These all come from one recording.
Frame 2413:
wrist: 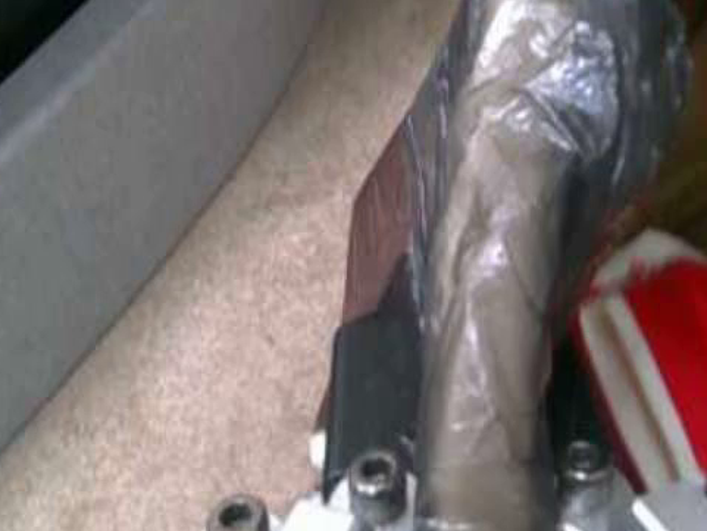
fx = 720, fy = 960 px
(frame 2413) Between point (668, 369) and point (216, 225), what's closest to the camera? Point (668, 369).
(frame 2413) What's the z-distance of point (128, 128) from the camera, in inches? Around 20.6 inches.
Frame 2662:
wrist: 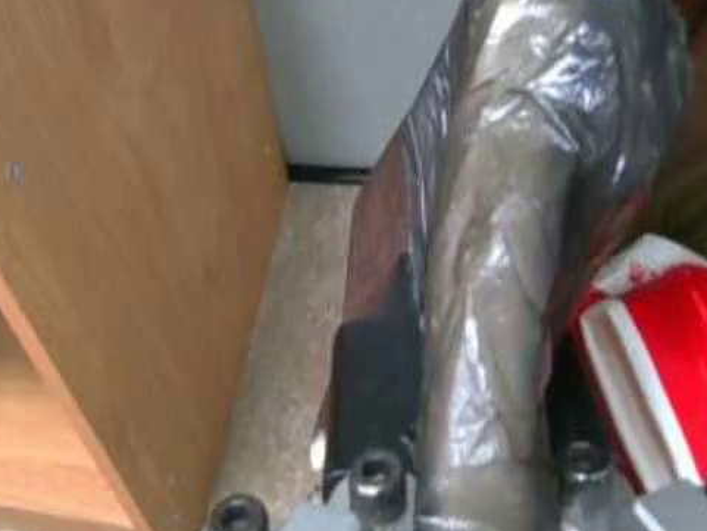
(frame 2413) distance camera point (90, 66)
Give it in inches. Around 19.1 inches.
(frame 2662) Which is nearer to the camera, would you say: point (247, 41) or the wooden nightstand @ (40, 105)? The wooden nightstand @ (40, 105).
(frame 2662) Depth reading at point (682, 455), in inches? Around 8.1 inches.
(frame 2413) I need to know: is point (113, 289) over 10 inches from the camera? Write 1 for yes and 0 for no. 1
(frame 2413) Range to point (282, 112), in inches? Around 26.5 inches.
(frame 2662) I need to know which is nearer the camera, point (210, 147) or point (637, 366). Point (637, 366).
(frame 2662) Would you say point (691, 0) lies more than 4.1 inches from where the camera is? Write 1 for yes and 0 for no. 1
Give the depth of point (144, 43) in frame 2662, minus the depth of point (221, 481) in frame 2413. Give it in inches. -3.1 inches.
